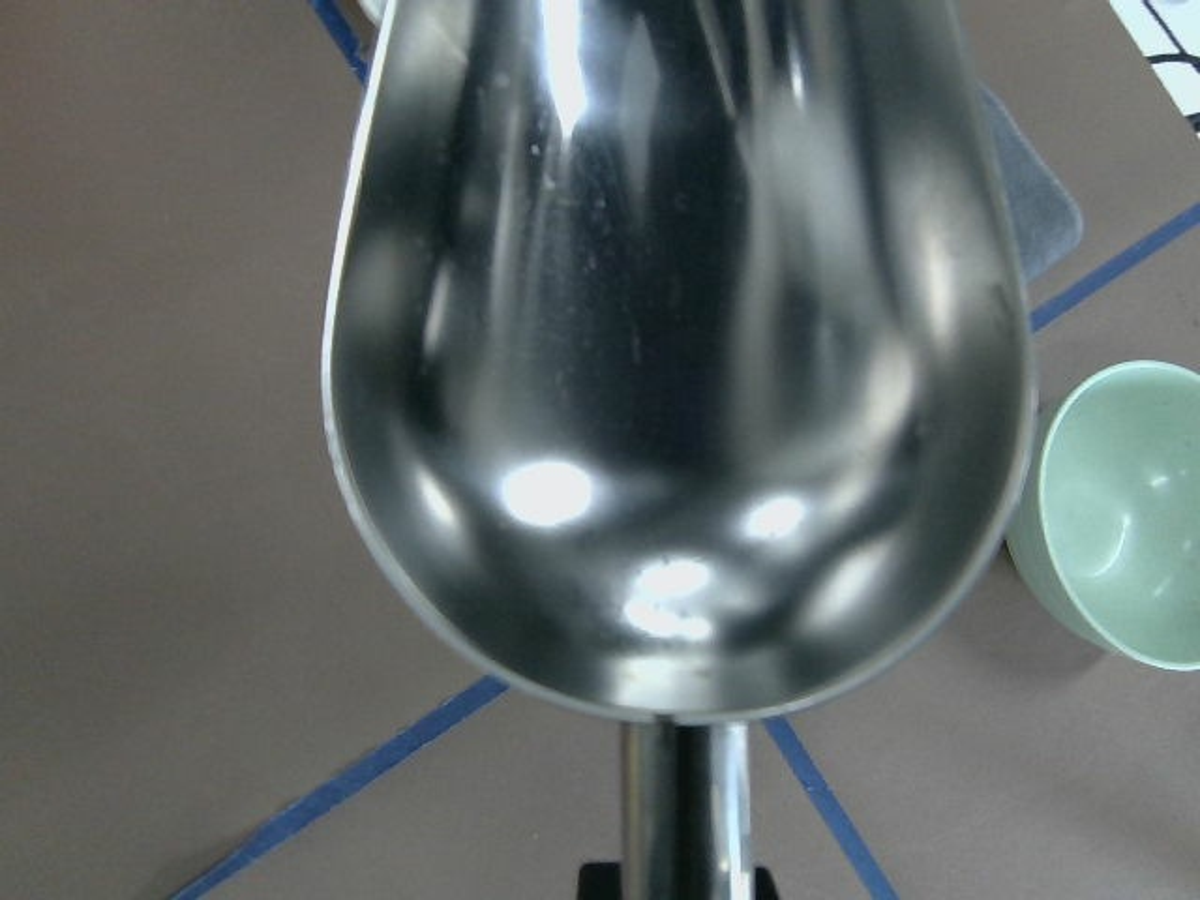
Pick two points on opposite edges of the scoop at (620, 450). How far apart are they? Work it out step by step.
Physical size ≈ 11.1 cm
Edge pixels: (332, 450), (1026, 450)
Apparent size = 1026 - 332 = 694 px
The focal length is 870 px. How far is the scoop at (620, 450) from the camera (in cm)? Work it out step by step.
Distance = focal length × physical size / apparent size = 870 × 11.1 / 694 = 13.9 cm
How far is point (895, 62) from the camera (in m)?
0.148
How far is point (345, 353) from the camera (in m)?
0.145
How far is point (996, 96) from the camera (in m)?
0.457
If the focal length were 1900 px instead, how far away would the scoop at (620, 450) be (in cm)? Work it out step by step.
Distance = focal length × physical size / apparent size = 1900 × 11.1 / 694 = 30.4 cm
